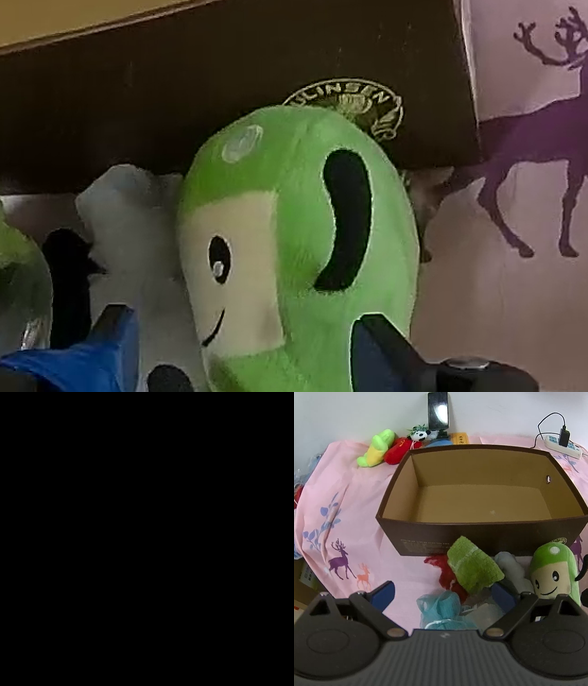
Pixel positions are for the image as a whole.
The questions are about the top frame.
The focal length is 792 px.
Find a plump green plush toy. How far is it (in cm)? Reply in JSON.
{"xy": [307, 279], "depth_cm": 20.7}
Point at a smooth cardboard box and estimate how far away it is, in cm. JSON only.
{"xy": [148, 120], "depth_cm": 27.1}
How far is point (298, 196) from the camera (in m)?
0.22
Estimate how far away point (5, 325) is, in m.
0.27
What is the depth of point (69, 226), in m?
0.31
